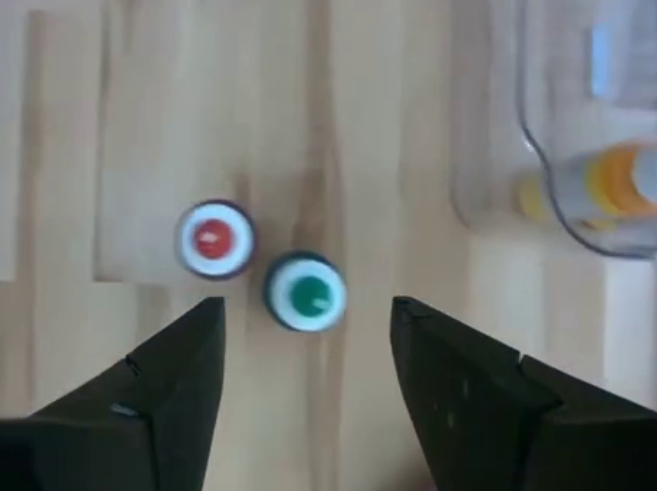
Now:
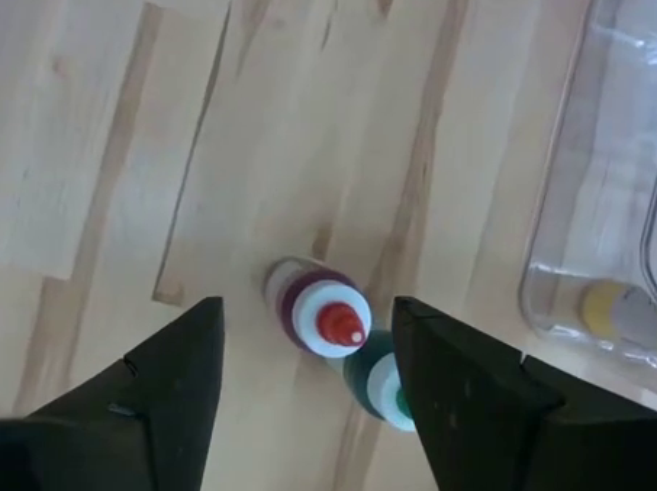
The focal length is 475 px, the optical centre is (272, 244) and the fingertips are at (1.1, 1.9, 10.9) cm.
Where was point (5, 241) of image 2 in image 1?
out of view
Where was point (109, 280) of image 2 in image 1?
[50, 272]
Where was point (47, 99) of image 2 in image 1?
out of view
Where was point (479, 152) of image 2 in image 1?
[377, 71]
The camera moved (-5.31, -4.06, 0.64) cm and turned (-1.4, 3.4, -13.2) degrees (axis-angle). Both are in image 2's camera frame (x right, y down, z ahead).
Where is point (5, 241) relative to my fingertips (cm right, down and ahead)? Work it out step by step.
Same point in image 1: out of view, so can't triangulate
Depth by eye ≈ 24.5 cm
Right of the camera ≈ -14.0 cm
Down from the camera ≈ -0.2 cm
From the fingertips = (right, down, depth) − fingertips = (-14.0, -0.2, 24.5) − (1.1, 1.9, 10.9) = (-15.1, -2.1, 13.6) cm
Between the fingers? no
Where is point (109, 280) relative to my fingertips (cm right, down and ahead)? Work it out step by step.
Same point in image 1: (50, 272)
Lens distortion: small
Without the rotation = (50, 272) rotated by (1.4, -3.4, 13.2) degrees = (16, 205)
Disparity in x = 16 − 109 = -93 px
Pixels from centre = 16 − 272 = -256 px
Depth = (focal length × move right − pixels from centre × move ahead) ÷ disparity = (475 × (-5.31) − (-256) × 0.64) ÷ (-93) = (-2522.25 − (-163.84)) ÷ (-93) = -2358.41 ÷ (-93) = 25.4 cm
Right of the camera = (x − centre x) × depth ÷ focal length = (109 − 272) × 25.4 ÷ 475 = -8.7 cm
Down from the camera = (y − centre y) × depth ÷ focal length = (280 − 244) × 25.4 ÷ 475 = 1.9 cm
From the fingertips = (right, down, depth) − fingertips = (-8.7, 1.9, 25.4) − (1.1, 1.9, 10.9) = (-9.8, 0.0, 14.5) cm
Between the fingers? no
